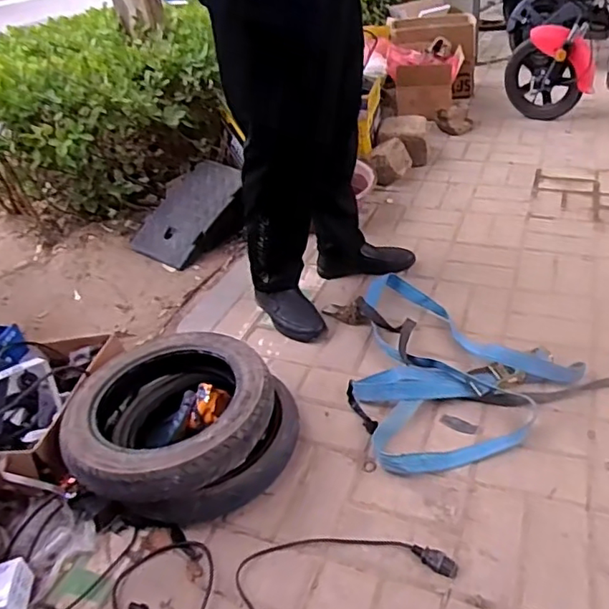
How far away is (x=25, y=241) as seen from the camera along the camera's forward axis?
1.816 metres

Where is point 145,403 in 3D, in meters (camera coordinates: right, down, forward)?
(-0.300, 0.186, 1.135)

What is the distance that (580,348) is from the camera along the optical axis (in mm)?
1179

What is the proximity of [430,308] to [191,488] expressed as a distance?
0.695 metres

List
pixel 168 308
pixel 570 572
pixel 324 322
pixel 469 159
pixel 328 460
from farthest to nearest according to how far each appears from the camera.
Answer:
pixel 469 159 > pixel 168 308 > pixel 324 322 > pixel 328 460 > pixel 570 572

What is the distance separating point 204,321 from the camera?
4.704 ft

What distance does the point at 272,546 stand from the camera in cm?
93.9

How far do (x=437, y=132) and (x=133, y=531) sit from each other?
1748 millimetres

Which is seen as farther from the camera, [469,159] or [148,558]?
[469,159]

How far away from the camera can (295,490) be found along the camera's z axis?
39.95 inches

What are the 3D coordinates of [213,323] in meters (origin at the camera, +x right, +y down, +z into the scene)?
(-0.217, 0.043, 1.412)

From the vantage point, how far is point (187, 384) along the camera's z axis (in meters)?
1.170

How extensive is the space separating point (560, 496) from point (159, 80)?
5.107 feet

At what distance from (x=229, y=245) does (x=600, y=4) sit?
161.8 centimetres

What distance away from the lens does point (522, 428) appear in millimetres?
1043

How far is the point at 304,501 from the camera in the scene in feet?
3.259

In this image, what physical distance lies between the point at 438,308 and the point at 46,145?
108.9 centimetres

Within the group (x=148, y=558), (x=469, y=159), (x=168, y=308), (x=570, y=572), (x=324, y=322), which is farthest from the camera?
(x=469, y=159)

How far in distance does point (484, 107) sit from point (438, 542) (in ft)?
6.573

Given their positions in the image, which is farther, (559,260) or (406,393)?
(559,260)

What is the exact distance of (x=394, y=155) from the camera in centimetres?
184.4

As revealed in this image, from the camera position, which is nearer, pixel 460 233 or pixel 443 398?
pixel 443 398

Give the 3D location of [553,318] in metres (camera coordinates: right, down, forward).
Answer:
(0.589, 0.033, 1.271)
